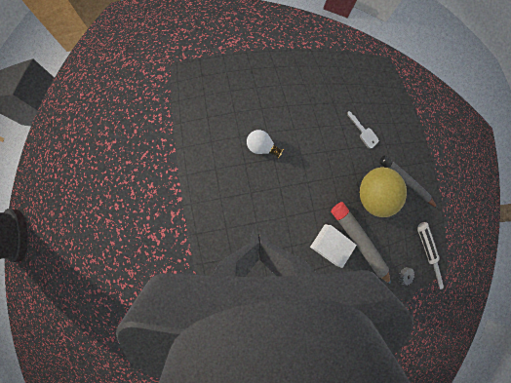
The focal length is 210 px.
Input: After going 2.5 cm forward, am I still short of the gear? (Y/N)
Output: Y
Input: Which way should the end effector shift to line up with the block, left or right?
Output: right
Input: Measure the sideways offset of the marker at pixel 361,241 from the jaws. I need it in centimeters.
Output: 12.0 cm right
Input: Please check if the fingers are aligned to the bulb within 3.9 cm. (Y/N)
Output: N
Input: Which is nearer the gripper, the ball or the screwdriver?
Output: the ball
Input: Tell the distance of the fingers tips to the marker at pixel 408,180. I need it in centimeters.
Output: 22.5 cm
